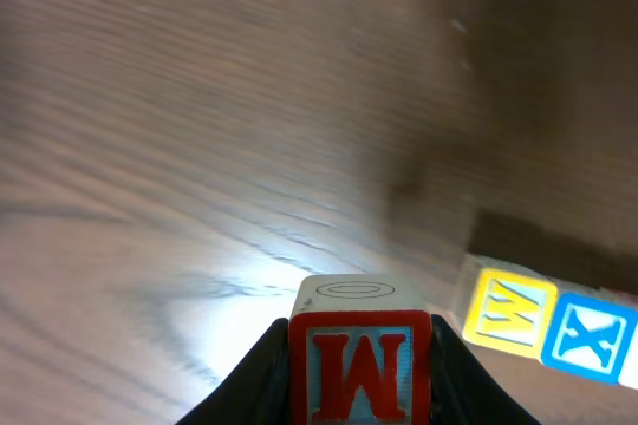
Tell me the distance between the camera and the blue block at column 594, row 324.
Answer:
14.3 cm
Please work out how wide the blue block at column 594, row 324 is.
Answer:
2.9 cm
